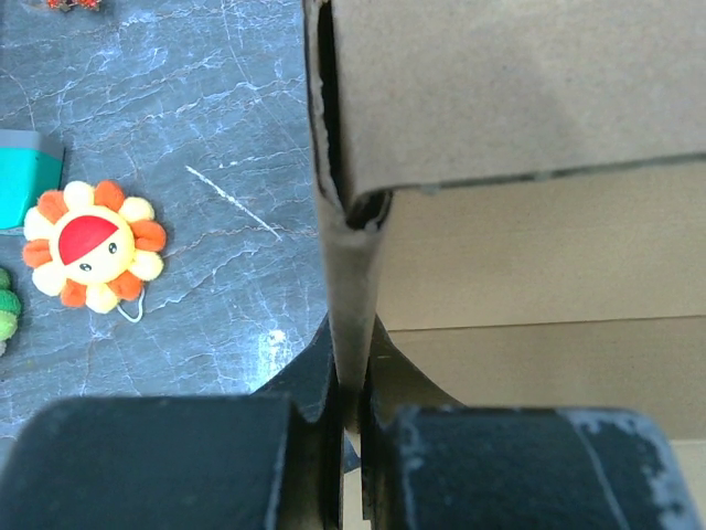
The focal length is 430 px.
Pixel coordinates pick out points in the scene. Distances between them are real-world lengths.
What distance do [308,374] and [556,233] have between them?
0.420 feet

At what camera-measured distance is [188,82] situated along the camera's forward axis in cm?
24.2

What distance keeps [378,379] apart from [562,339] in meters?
0.16

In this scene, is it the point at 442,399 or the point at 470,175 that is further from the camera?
the point at 442,399

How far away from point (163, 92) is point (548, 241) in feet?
0.71

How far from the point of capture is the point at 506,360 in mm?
213

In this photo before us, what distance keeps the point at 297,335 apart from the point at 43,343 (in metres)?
0.14

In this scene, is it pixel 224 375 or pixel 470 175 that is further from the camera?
pixel 224 375

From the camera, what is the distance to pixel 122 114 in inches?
9.48

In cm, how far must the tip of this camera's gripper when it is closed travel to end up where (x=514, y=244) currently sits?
7.7

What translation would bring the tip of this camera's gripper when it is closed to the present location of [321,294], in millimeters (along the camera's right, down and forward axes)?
(-18, -4, 76)

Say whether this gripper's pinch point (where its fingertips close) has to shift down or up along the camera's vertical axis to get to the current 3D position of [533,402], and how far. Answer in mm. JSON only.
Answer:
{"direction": "down", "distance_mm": 47}

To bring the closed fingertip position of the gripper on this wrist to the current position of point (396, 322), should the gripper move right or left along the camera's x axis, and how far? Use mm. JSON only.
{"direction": "right", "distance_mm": 20}

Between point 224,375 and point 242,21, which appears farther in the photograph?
point 242,21

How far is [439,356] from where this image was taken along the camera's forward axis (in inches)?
8.43

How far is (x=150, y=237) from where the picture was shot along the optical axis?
0.22 m

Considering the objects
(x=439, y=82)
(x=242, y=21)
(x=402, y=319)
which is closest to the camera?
(x=439, y=82)

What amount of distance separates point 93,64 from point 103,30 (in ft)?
0.07

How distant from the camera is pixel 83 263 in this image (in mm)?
210

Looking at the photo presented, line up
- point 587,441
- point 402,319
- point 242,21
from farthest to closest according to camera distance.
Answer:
point 242,21 > point 402,319 > point 587,441

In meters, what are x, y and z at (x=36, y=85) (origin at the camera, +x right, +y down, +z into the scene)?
(-0.184, -0.103, 0.245)

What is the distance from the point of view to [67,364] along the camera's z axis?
224mm

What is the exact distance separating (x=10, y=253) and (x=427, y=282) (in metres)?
0.22

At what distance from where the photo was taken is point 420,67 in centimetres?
5.3

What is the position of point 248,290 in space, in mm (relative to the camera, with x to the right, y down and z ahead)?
(-58, 13, 226)

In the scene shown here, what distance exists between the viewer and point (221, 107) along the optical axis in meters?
0.24

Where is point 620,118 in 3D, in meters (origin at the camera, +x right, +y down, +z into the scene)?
(0.030, -0.017, 0.049)
